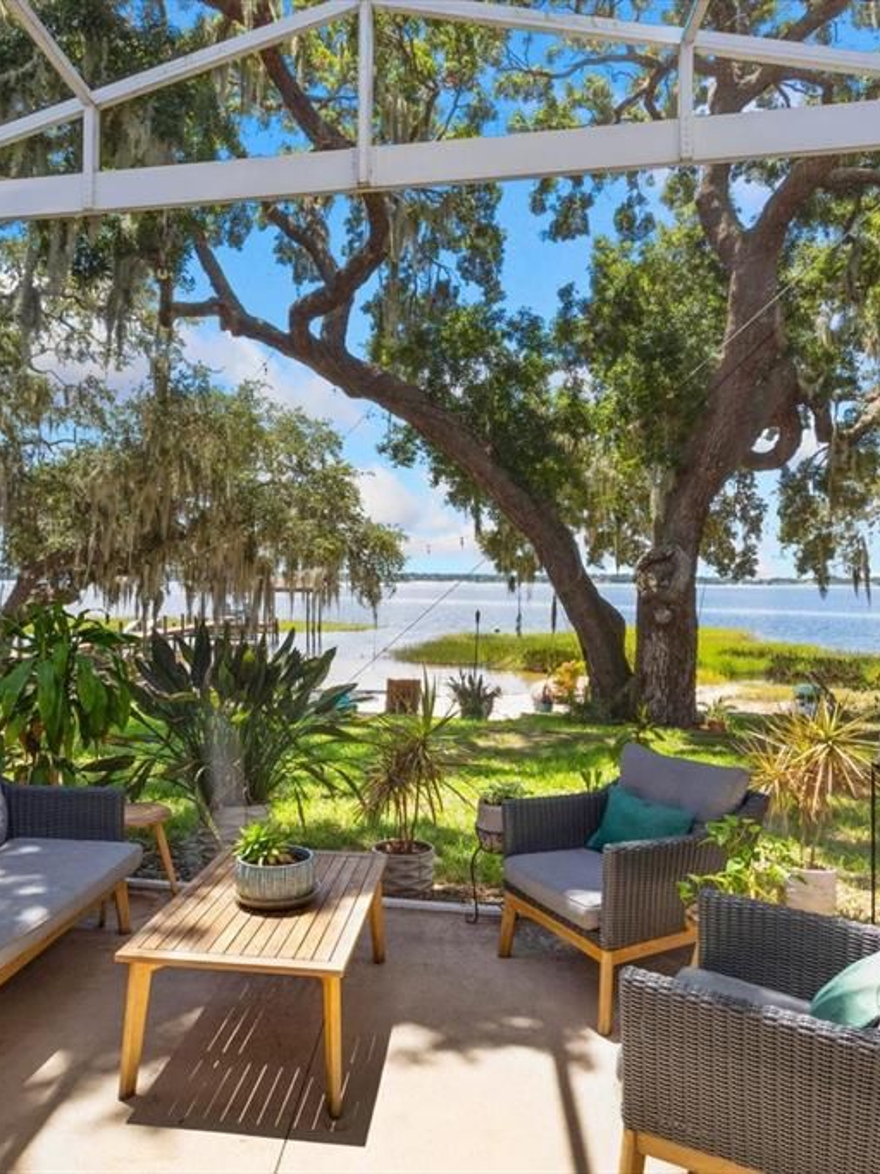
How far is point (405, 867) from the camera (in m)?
3.81
